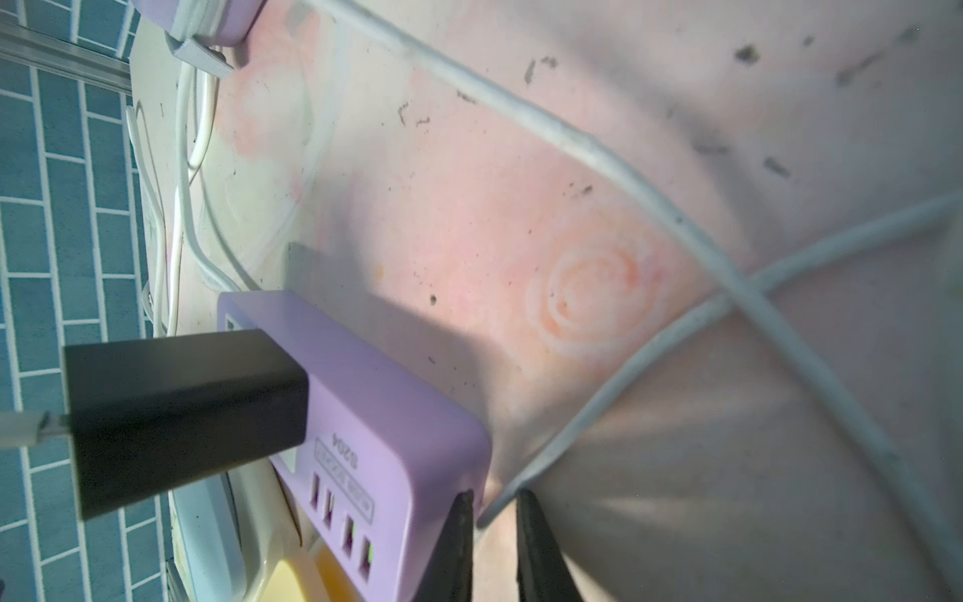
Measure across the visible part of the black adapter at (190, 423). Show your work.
Real size ~ 4.5 cm
Edges: (181, 336), (197, 479)
Size in the image = sqrt((197 - 181)**2 + (479 - 336)**2) = 144 px
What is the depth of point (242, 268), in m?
0.23
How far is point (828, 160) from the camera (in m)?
0.06
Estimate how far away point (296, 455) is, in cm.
11.7
